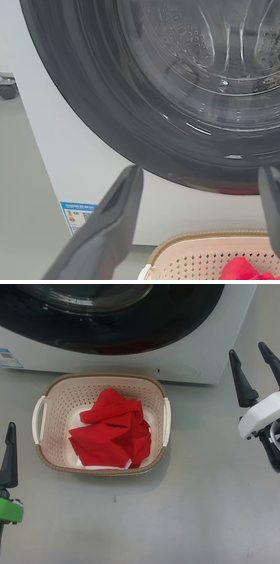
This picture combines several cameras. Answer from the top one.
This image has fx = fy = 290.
> In terms of distance from the camera, by what margin does the spot at pixel (266, 255) exceed the spot at pixel (70, 90)?
1: 12.0 cm
2: 6.1 cm
2
> In terms of distance from the camera, by what margin does the spot at pixel (40, 248) exceed the spot at pixel (165, 6)?
1: 107.9 cm
2: 26.0 cm
3: 219.6 cm
4: 53.0 cm
2
> In terms of distance from the camera, by what margin does the basket located at (182, 255) exceed the spot at pixel (91, 75)?
1: 33.8 cm
2: 9.5 cm
3: 63.9 cm
4: 17.9 cm
2
> What's the depth to the spot at pixel (182, 158)?
1: 22.1 cm
2: 40.5 cm
2
